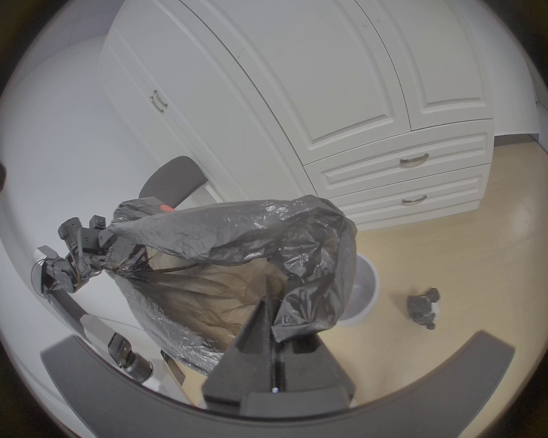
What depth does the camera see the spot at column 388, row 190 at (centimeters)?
About 48.6 cm.
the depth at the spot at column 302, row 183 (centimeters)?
About 60.4 cm.
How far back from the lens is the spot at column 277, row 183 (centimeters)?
About 64.2 cm.
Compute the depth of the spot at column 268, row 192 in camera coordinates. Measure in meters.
About 0.702 m.
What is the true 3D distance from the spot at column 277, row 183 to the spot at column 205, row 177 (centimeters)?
About 41.0 cm.
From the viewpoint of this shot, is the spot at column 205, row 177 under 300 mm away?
No.
